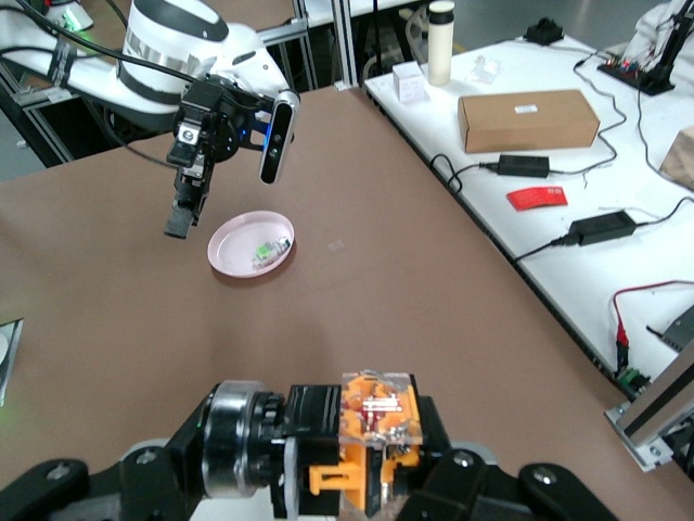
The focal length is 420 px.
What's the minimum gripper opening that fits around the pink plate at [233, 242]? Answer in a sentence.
The physical width of the pink plate at [233, 242] comes out to 18.4 cm.
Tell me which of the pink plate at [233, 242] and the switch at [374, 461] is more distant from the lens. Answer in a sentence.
Out of the pink plate at [233, 242] and the switch at [374, 461], the one further from the camera is the pink plate.
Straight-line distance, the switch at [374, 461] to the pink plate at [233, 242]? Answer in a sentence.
The vector from the switch at [374, 461] to the pink plate at [233, 242] has a length of 82.4 cm.
